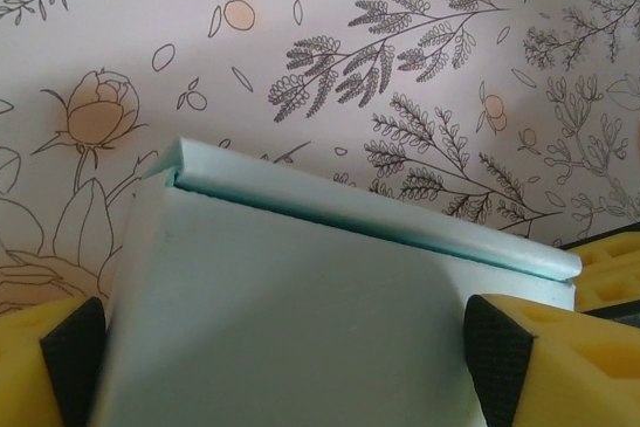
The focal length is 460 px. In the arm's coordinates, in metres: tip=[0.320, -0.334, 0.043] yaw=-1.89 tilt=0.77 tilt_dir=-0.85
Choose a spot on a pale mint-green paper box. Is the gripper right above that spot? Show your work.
Pale mint-green paper box: pixel (287, 298)
Going straight down, the gripper lands at: (285, 317)
Error right in the picture ≈ -0.005 m
Error up in the picture ≈ 0.005 m
Picture right, in the arm's axes = (cos(yaw), sin(yaw)) = (cos(-1.89), sin(-1.89)) = (-0.314, -0.949)
Picture up, in the arm's axes = (-sin(yaw), cos(yaw)) = (0.949, -0.314)
Move = error right × picture right + error up × picture up = -0.005 × (-0.314, -0.949) + 0.005 × (0.949, -0.314) = (0.006, 0.003) m
Goal = tip + move = (0.320, -0.334) + (0.006, 0.003) = (0.326, -0.331) m
Length of the move = √(0.006² + 0.003²) = 0.007 m
Lined up (within 0.02 m)? 0.007 < 0.02, so yes
